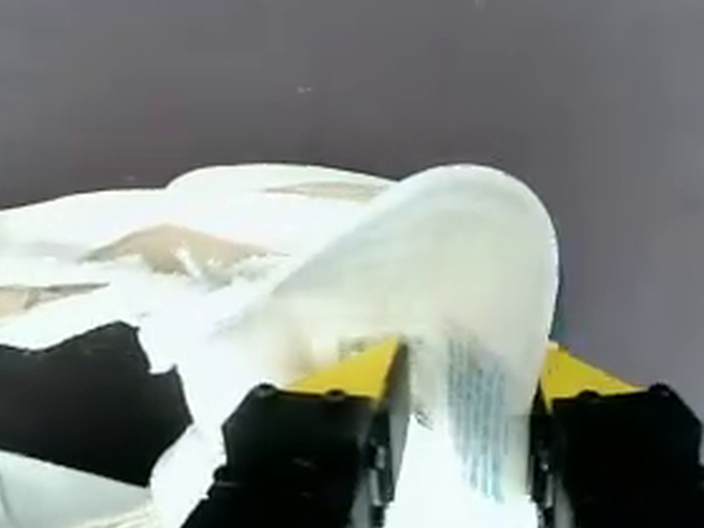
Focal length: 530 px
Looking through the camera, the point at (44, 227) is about 14.9 cm away.
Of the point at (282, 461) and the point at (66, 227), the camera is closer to the point at (282, 461).
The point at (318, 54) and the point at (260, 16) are 2.5 cm apart.
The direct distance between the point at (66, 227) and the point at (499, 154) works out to 15.3 cm.
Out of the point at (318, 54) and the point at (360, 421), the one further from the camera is the point at (318, 54).
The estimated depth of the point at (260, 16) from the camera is 16.9 cm.
